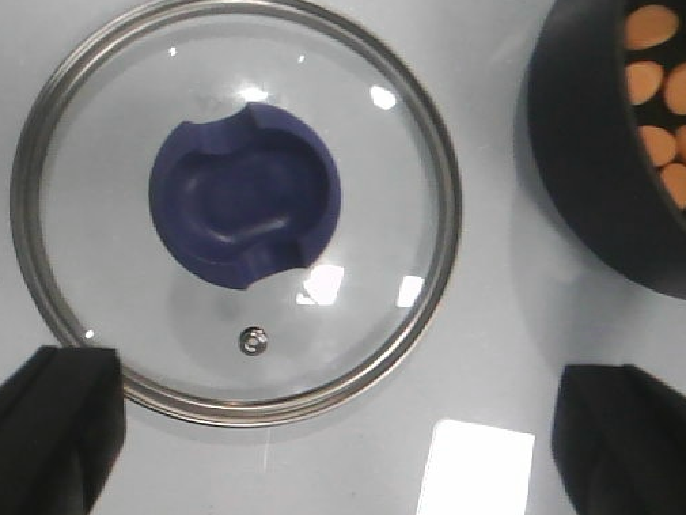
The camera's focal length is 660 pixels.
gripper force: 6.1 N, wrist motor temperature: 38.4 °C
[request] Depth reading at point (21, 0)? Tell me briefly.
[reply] I'd estimate 26.4 centimeters.
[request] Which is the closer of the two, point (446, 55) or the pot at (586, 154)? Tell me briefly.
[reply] Looks like the pot at (586, 154).
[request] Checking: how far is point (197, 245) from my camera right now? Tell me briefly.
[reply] Depth: 21.5 centimeters.
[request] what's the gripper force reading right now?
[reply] the gripper force is 6.1 N.
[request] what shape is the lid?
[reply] round
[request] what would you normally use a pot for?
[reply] it's for cooking food, usually on a stove.
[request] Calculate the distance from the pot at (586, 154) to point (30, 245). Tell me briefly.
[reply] Close to 20.8 centimeters.
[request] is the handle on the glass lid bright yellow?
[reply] no, it's dark blue
